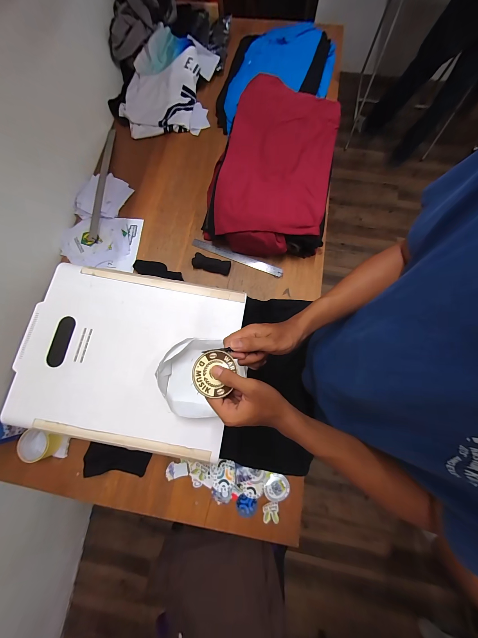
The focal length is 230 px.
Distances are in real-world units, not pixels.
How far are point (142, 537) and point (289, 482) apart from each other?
1.276 metres

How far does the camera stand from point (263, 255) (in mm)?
763

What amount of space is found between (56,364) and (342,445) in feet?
2.038

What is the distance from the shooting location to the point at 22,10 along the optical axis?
0.700 m

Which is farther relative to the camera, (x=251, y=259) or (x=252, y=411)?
(x=251, y=259)

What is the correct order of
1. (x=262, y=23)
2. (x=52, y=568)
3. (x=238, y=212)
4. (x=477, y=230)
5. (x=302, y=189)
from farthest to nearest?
(x=52, y=568)
(x=262, y=23)
(x=302, y=189)
(x=238, y=212)
(x=477, y=230)

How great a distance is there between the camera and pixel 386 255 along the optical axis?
39.7 centimetres

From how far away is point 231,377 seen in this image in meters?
0.322

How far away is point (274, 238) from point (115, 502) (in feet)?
2.820

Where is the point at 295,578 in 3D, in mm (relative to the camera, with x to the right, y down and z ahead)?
(280, 1296, 1143)

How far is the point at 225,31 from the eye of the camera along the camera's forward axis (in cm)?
96.9

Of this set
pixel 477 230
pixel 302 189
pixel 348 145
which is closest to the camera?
pixel 477 230

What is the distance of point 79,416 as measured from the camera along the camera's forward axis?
0.514 m

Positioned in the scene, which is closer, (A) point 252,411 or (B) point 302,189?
(A) point 252,411

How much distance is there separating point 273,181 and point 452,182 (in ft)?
1.726

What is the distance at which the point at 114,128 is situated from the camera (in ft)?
2.941

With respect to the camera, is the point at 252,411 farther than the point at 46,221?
No

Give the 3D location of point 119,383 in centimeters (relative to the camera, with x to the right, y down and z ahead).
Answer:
(-27.7, 15.1, 53.3)

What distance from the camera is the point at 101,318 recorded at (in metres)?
0.564

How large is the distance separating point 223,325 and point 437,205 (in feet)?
1.438

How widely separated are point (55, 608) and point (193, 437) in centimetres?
174.0

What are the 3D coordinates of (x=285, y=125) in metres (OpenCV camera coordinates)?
(0.152, -0.636, 0.751)

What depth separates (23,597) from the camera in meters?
1.134
